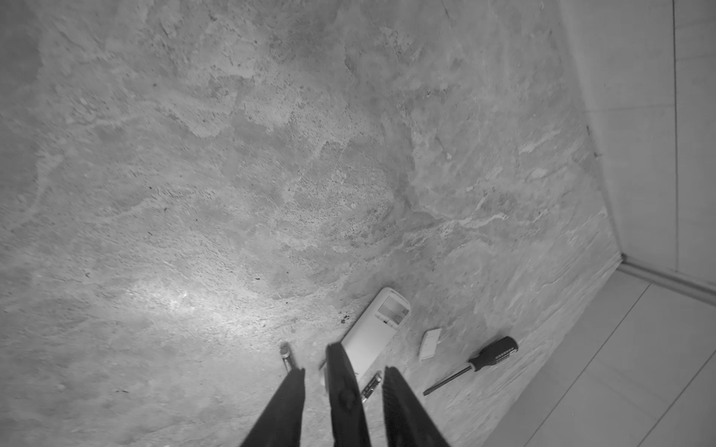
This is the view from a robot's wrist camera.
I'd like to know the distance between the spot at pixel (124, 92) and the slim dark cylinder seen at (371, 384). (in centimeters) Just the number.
38.1
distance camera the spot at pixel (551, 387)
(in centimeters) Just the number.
62.6
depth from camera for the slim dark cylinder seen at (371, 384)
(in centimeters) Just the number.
35.0
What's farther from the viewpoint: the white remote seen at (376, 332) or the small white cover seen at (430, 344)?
small white cover
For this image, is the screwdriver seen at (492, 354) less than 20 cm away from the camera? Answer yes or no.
no
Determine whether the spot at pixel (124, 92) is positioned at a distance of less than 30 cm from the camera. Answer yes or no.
yes
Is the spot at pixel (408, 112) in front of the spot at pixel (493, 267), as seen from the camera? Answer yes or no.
yes
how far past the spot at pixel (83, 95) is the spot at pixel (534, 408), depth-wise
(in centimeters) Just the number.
48.1
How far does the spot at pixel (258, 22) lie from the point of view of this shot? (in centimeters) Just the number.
17.2
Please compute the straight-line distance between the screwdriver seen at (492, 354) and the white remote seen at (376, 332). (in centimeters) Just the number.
27.5
